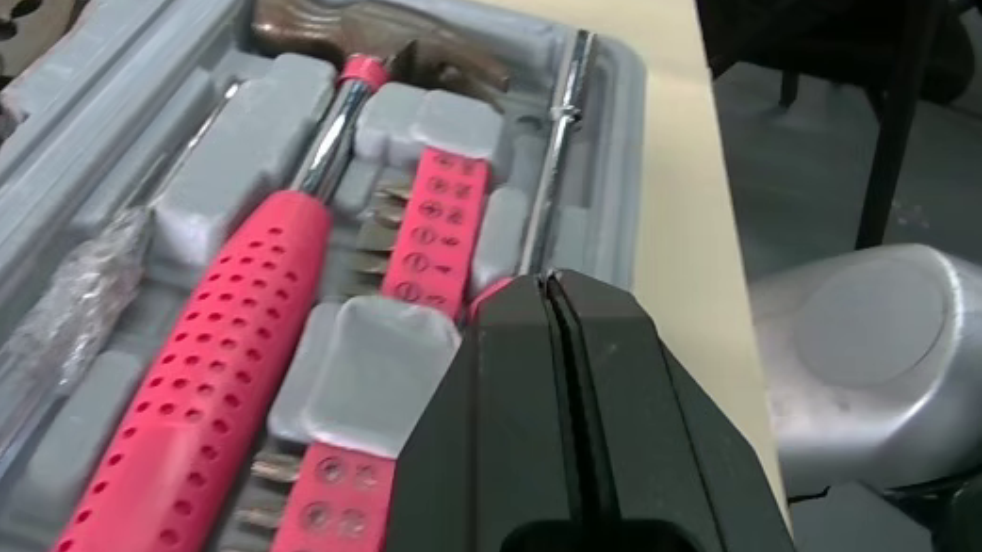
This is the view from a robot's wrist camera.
farther object (the chair seen at (907,66) | the screwdriver seen at (59,332)):
the chair
the pink bit strip seen at (426,227) breadth:
1.7cm
range to the pink bit strip seen at (426,227):
15.6cm
range the screwdriver seen at (59,332) to the chair seen at (907,66):
87.8cm
